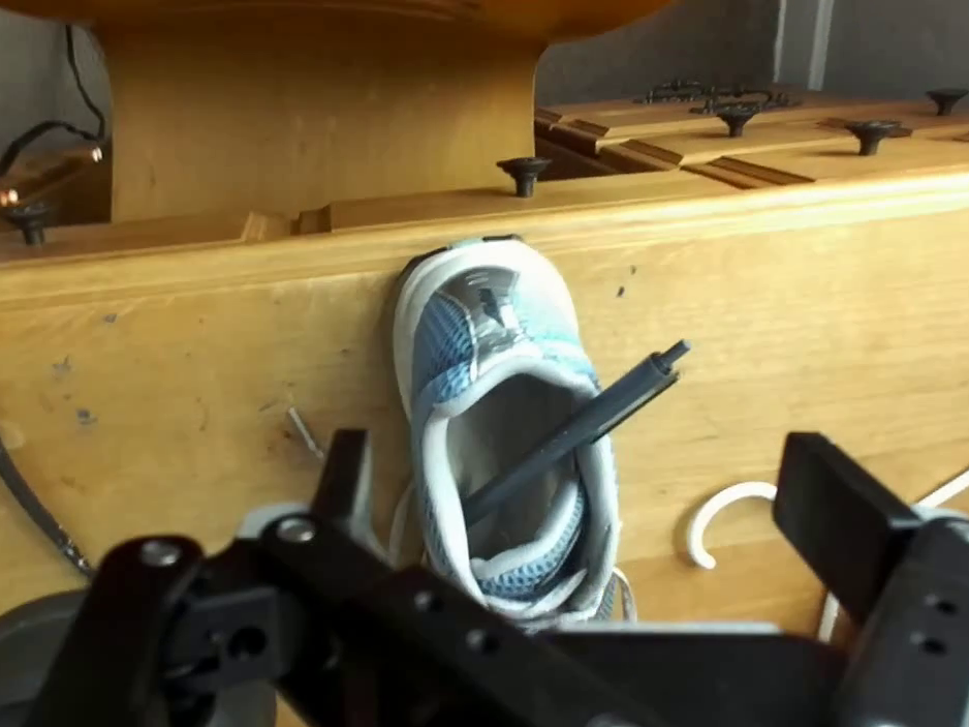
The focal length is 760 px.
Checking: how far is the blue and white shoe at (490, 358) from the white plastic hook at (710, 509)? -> about 0.218 m
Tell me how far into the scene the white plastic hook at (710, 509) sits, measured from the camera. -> about 0.414 m
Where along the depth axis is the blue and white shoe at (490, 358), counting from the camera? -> about 0.260 m
